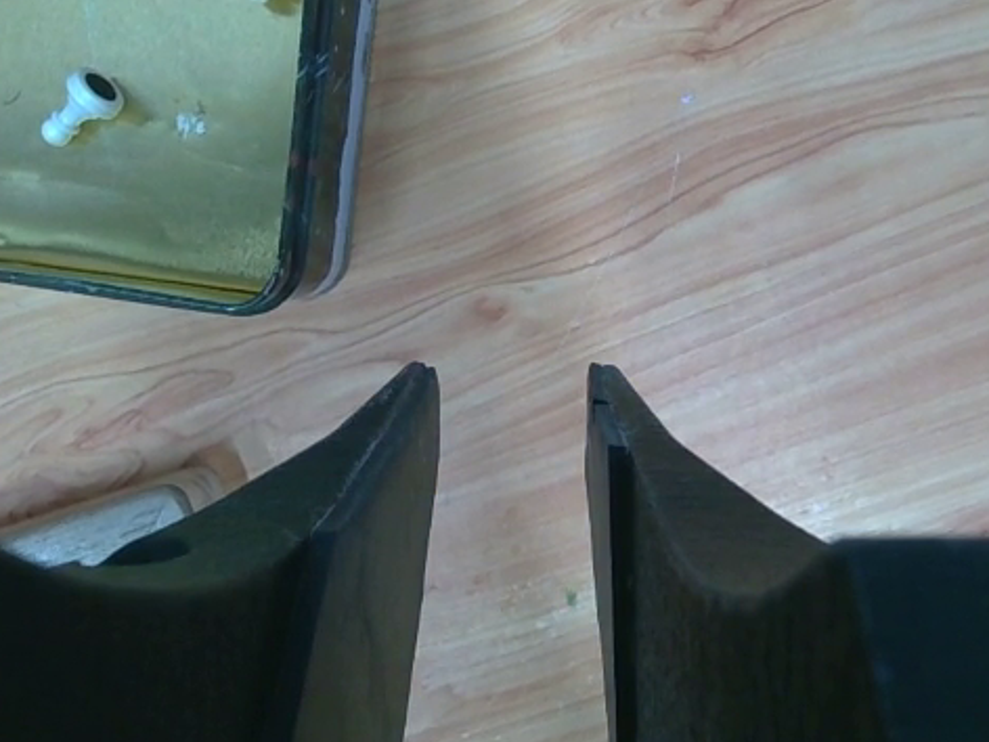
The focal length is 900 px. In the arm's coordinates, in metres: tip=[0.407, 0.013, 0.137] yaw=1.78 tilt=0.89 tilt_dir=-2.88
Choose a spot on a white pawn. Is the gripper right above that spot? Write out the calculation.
White pawn: at (95, 97)
Going straight down, the gripper lands at: (552, 347)
Error right in the image ≈ -0.129 m
Error up in the image ≈ 0.070 m
Image right, in the arm's axes = (cos(yaw), sin(yaw)) = (cos(1.78), sin(1.78)) = (-0.208, 0.978)
Image up, in the arm's axes = (-sin(yaw), cos(yaw)) = (-0.978, -0.208)
Move = error right · image right + error up · image up = -0.129 · (-0.208, 0.978) + 0.070 · (-0.978, -0.208) = (-0.042, -0.141) m
Target = tip + move = (0.407, 0.013) + (-0.042, -0.141) = (0.365, -0.128) m
Length of the move = √((-0.042)² + (-0.141)²) = 0.147 m
Lined up (within 0.02 m)? 0.147 ≥ 0.02, so no
